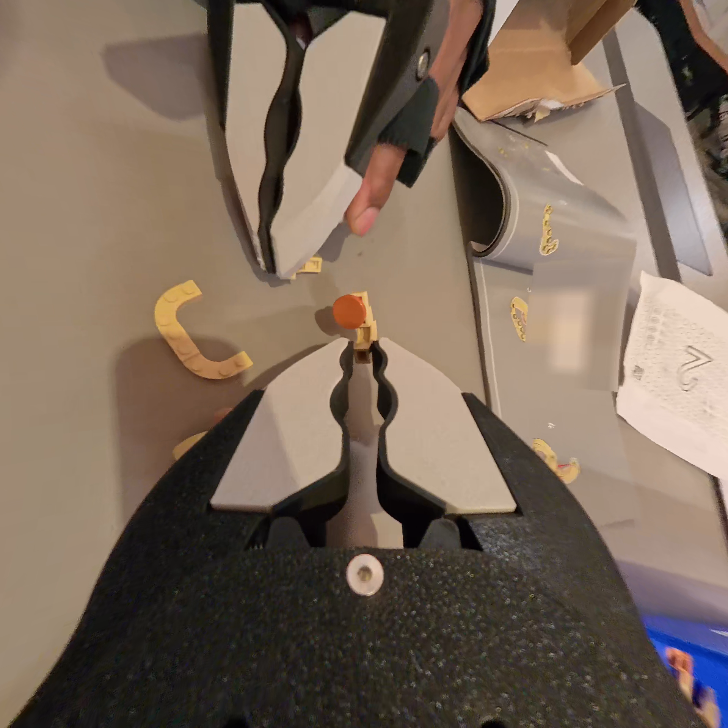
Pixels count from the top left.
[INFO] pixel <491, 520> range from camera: 6.2 centimetres.
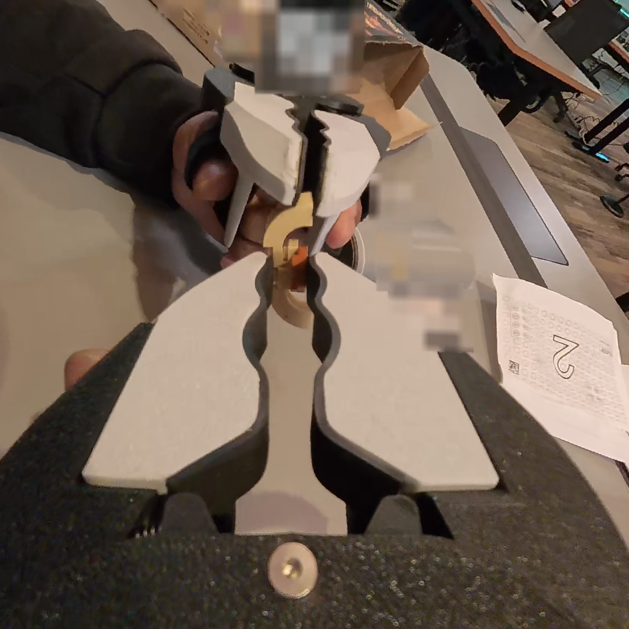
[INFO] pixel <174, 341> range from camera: 8.9 centimetres.
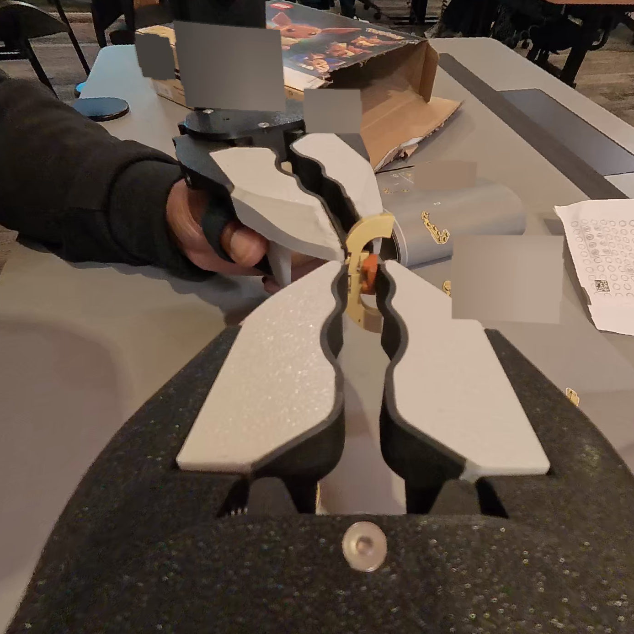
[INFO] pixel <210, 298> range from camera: 30.1 centimetres.
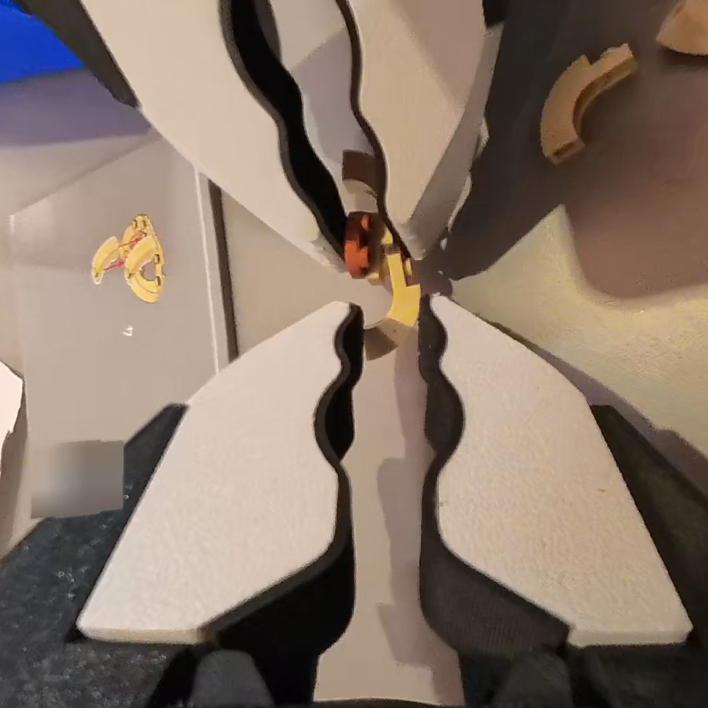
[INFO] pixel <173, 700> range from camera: 6.2 centimetres.
